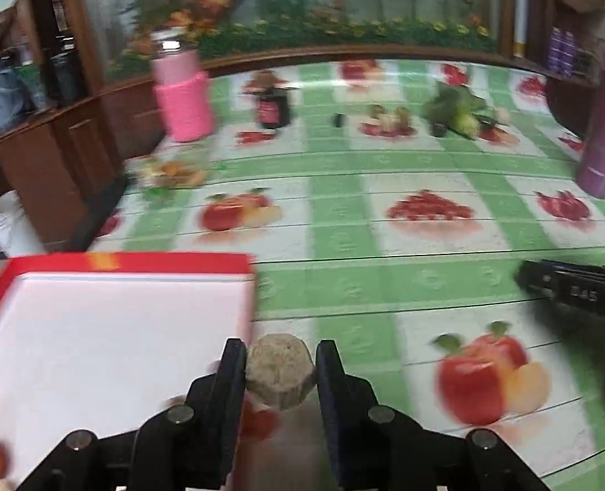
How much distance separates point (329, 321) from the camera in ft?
0.800

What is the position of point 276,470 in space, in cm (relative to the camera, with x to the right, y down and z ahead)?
(-1.3, 12.7, 16.5)

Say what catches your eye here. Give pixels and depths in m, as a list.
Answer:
- red box (128,263): 0.265 m

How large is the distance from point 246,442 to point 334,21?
142.6 centimetres

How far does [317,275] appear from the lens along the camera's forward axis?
28.0 cm

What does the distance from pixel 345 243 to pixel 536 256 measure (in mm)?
190

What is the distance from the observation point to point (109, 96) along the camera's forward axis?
3.879ft

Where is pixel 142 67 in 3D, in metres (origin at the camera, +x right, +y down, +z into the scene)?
(-0.647, -0.748, 1.180)

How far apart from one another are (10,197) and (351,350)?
2.004 metres

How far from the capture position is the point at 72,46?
1042 mm

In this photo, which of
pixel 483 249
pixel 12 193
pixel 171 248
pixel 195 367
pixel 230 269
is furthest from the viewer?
pixel 12 193

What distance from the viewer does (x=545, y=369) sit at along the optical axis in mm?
192

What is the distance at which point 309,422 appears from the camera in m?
0.187

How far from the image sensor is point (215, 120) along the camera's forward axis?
22.81 inches

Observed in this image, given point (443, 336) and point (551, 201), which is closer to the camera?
point (443, 336)

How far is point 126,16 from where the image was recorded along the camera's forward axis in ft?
3.440

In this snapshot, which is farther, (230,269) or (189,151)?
(189,151)

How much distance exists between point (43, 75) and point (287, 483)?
161.0 centimetres
